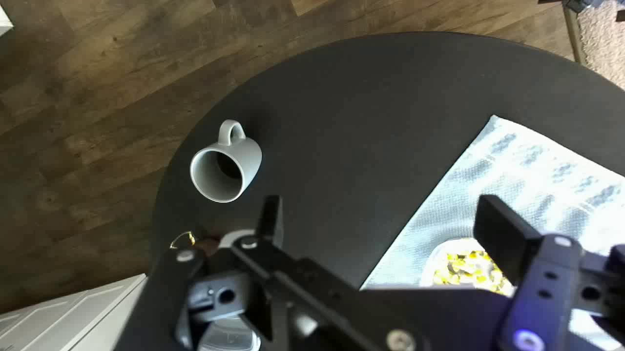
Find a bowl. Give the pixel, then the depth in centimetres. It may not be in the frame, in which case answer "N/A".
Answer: (432,265), 60.9 centimeters
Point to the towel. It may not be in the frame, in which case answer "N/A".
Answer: (468,195)
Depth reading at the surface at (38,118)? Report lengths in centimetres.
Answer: 168.3 centimeters
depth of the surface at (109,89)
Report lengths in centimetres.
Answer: 153.8 centimeters
